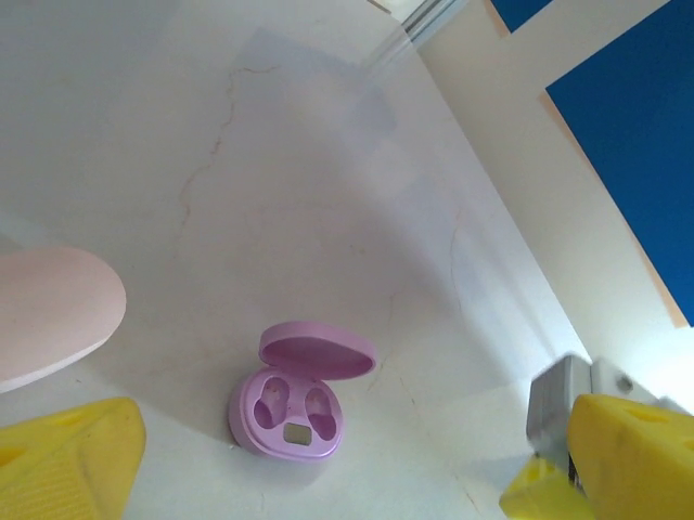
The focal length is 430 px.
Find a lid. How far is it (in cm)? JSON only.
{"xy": [321, 351], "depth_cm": 19.1}
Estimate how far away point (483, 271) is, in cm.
48.3
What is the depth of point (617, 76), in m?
0.618
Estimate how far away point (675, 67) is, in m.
0.579
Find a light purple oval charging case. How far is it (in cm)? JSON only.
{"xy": [285, 414], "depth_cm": 19.4}
